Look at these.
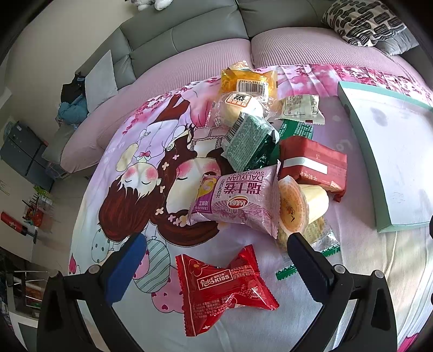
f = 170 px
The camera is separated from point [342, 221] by 13 cm.
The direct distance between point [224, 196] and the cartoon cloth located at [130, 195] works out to 18 cm.
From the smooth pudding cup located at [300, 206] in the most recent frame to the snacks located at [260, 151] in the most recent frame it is 7 cm.
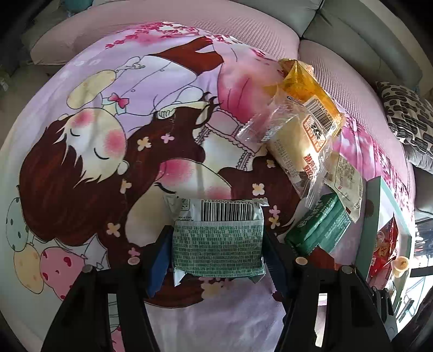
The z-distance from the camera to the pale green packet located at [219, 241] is 10 cm.
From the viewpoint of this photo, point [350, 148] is 20 cm away.
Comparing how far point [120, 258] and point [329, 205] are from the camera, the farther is point [329, 205].
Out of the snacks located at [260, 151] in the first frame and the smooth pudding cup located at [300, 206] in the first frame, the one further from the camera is the snacks.
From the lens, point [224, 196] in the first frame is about 15 cm away.
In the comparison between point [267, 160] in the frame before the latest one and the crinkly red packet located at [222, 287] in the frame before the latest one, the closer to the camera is the crinkly red packet located at [222, 287] in the frame before the latest one.
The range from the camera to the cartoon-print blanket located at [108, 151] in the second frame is 12 cm.
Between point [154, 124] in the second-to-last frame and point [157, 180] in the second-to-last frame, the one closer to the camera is point [157, 180] in the second-to-last frame.
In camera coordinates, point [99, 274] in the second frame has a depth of 6 cm.
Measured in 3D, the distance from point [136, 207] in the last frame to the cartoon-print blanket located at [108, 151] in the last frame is 6 cm.
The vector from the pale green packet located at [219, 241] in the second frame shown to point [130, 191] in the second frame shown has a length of 8 cm.
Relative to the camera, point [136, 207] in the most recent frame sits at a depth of 12 cm.
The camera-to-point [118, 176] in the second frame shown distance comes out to 12 cm.
